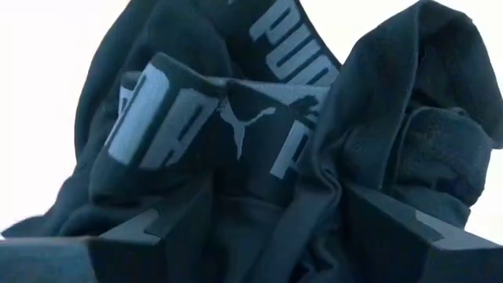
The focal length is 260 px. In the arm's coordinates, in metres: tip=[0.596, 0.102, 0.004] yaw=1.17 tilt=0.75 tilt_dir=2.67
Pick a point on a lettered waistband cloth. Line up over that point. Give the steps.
Lettered waistband cloth: pixel (235, 118)
Where the gripper would land: (277, 187)
Gap right in the picture: about -0.018 m
Gap up in the picture: about 0.020 m
Picture right, in the arm's axes = (cos(yaw), sin(yaw)) = (cos(1.17), sin(1.17)) = (0.390, 0.921)
Picture up, in the arm's axes = (-sin(yaw), cos(yaw)) = (-0.921, 0.390)
Move = gap right * picture right + gap up * picture up = -0.018 * (0.390, 0.921) + 0.020 * (-0.921, 0.390) = (-0.025, -0.009) m
Target = tip + move = (0.596, 0.102) + (-0.025, -0.009) = (0.571, 0.093) m
Length of the move = sqrt((-0.025)^2 + (-0.009)^2) = 0.027 m
Lined up to begin with (within 0.02 m)? 0.027 >= 0.02, so no
